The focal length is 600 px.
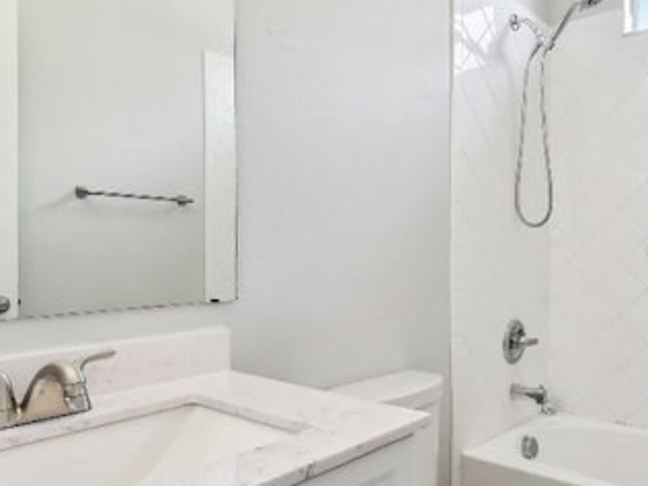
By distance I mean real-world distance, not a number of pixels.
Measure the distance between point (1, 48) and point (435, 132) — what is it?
1.19m

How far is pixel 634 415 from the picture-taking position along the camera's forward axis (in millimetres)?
2220

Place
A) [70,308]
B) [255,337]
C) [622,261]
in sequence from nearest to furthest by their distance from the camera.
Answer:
[70,308] → [255,337] → [622,261]

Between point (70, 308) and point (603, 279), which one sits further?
point (603, 279)

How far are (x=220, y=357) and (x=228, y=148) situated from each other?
0.44m

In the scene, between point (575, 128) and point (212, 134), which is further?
point (575, 128)

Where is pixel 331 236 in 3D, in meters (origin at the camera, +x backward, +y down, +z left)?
(-1.55, -0.01, -0.03)

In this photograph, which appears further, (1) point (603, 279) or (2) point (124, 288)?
(1) point (603, 279)

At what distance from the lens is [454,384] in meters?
1.92

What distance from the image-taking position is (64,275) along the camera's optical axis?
3.69ft

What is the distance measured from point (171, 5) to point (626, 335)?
1.98m

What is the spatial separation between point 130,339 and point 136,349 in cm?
3

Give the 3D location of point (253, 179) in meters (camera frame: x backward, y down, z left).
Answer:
(-1.38, -0.14, 0.15)

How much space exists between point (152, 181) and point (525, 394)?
162 centimetres

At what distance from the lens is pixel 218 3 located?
132 centimetres

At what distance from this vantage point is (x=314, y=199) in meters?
1.51

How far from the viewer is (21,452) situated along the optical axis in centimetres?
92

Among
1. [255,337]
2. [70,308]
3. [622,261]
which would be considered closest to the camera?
[70,308]

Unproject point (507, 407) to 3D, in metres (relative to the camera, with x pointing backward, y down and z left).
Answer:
(-2.18, 0.62, -0.69)

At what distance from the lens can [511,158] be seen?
2.24 meters

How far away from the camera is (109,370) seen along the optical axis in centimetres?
113

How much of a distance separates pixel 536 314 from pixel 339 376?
1.17 metres

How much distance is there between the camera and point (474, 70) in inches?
80.2
